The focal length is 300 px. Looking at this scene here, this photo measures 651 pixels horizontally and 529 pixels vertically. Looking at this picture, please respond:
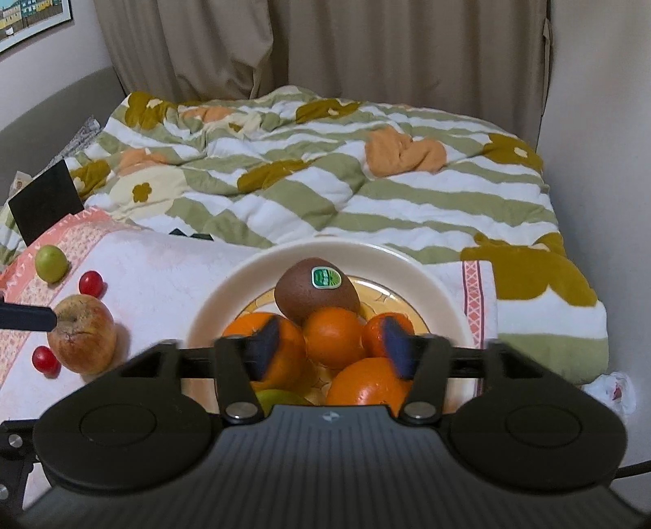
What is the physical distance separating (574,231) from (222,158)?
1.046 m

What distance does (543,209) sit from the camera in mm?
554

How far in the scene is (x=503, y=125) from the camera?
1.074 metres

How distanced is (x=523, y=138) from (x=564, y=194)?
14.69 inches

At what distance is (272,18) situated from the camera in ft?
3.162

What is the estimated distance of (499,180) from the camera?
0.648 metres

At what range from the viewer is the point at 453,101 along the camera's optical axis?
3.574 feet

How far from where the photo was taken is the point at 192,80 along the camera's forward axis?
1.175 meters

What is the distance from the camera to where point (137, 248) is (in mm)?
316

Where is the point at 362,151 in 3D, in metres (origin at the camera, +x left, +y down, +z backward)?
(-0.080, -0.239, -0.700)

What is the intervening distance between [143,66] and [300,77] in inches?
35.53

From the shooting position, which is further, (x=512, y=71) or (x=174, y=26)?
(x=174, y=26)

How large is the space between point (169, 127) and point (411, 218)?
88.6 centimetres

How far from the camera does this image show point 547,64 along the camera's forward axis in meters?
0.705

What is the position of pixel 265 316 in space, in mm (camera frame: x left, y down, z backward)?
(39, 40, -183)

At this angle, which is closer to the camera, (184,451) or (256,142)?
(184,451)

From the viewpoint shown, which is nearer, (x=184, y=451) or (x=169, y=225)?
(x=184, y=451)

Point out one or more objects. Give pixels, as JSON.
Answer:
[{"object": "green fruit", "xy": [277, 397]}]
